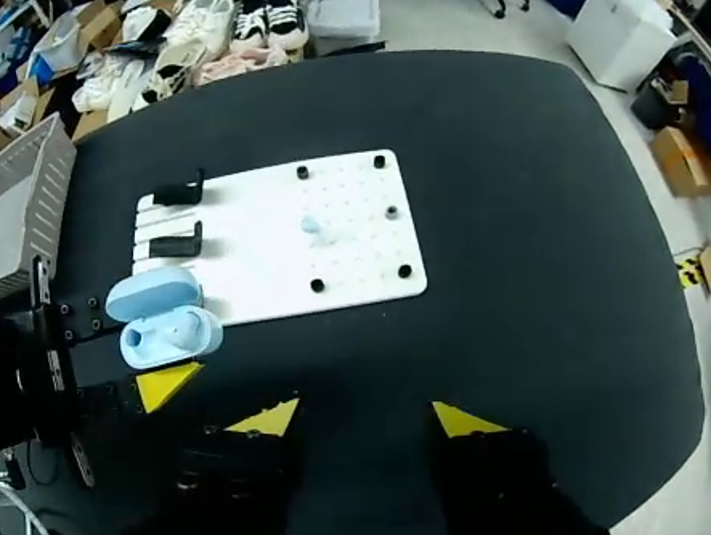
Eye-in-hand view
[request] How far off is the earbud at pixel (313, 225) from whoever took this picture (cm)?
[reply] 29.2
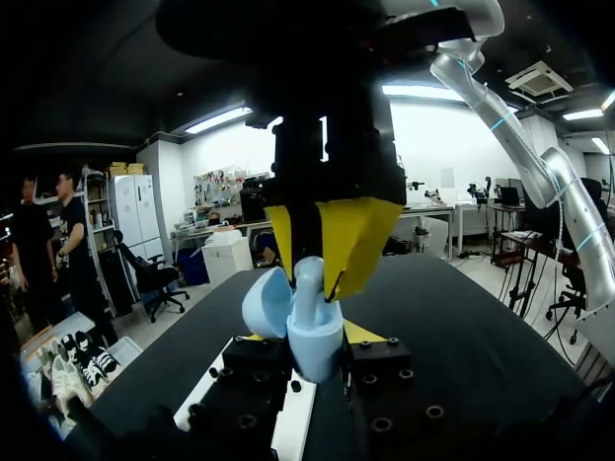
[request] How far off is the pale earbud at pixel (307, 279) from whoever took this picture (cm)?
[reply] 9.1
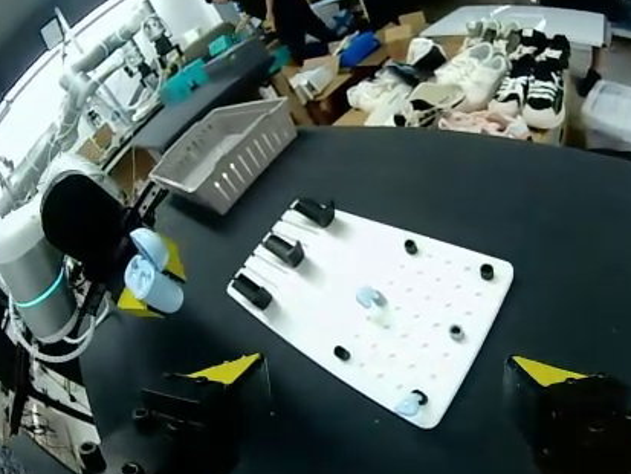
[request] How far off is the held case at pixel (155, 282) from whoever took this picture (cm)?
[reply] 19.1
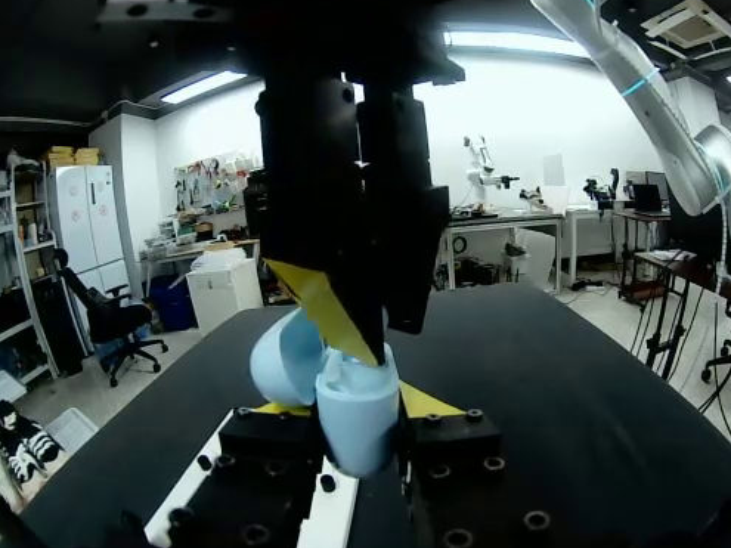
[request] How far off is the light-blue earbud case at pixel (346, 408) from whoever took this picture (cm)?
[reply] 7.9
